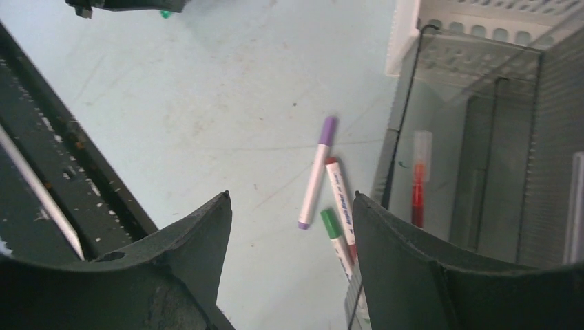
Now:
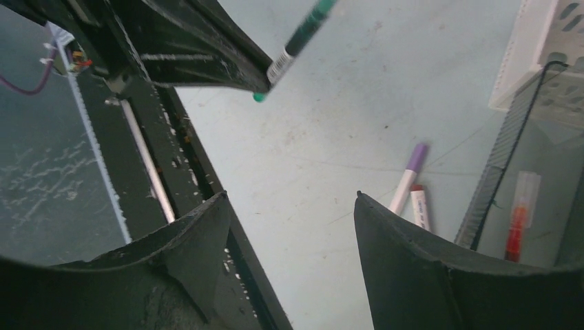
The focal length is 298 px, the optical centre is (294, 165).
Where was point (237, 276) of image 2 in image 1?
hidden
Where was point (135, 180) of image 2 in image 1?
[17, 203]
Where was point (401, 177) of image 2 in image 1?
[315, 153]
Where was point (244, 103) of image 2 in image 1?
[140, 96]
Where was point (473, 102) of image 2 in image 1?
[371, 72]
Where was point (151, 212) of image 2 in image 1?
[45, 237]
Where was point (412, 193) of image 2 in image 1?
[327, 166]
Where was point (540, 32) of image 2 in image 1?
out of view
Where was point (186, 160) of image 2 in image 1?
[81, 169]
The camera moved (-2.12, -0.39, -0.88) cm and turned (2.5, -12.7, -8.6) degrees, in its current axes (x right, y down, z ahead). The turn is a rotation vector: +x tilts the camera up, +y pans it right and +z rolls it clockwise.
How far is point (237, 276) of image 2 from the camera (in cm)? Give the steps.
In image 1: hidden, so can't triangulate
Depth: about 35.1 cm
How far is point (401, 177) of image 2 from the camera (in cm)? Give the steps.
In image 1: (315, 153)
Lens distortion: small
Corrected for the turn = (315, 153) rotated by (-2.5, 12.7, 8.6) degrees = (384, 174)
Parallax in x = 384 - 401 = -17 px
Pixels from centre = 384 - 294 = 90 px
Depth = (focal length * move right - pixels from centre * move ahead) / parallax = (298 * (-2.12) - 90 * (-0.88)) / (-17) = (-631.76 - (-79.2)) / (-17) = -552.56 / (-17) = 32.5 cm
